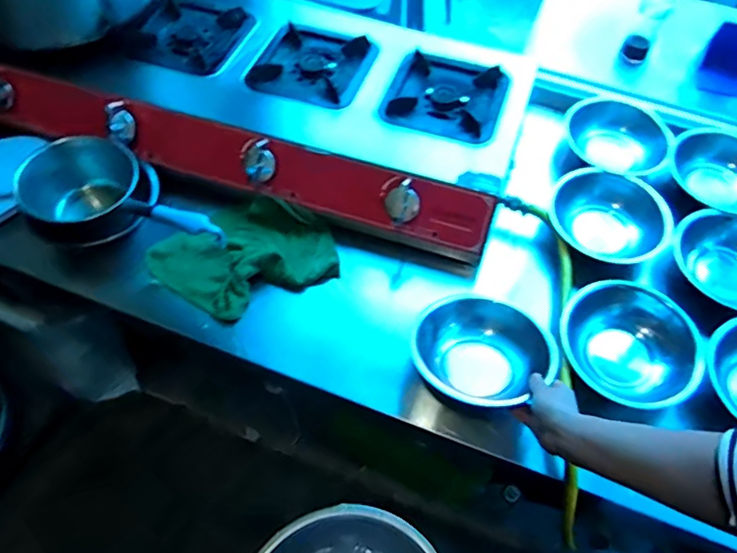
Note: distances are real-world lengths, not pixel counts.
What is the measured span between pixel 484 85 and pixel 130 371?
3.778ft

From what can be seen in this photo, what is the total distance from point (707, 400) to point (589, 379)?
14.4cm

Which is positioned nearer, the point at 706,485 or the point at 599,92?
the point at 706,485

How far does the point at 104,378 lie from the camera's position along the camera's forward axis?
1433mm

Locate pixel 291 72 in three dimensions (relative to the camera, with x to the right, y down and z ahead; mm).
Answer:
(-122, -330, 901)

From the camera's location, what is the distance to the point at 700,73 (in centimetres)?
113.9

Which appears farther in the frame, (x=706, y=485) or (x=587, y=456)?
(x=587, y=456)

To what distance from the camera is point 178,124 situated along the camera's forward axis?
0.855 m

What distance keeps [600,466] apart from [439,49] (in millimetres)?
750

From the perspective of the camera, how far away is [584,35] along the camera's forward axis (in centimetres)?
133.0

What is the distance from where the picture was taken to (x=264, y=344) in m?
0.768

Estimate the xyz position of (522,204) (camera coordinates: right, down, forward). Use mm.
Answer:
(238, -110, 824)

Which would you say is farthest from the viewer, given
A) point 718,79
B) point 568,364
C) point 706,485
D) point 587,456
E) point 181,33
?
point 718,79

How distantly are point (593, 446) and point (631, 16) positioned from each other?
1.137 metres

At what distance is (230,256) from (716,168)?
813mm

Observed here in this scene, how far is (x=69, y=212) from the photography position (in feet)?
2.794

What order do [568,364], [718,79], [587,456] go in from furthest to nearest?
[718,79]
[568,364]
[587,456]

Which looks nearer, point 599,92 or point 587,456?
point 587,456

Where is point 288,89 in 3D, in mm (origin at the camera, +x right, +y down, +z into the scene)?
(-125, -298, 887)

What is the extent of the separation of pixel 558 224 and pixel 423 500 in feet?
2.708

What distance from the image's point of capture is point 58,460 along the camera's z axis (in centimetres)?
133.4

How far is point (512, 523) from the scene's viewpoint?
128.0cm

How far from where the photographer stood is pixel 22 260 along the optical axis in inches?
32.13
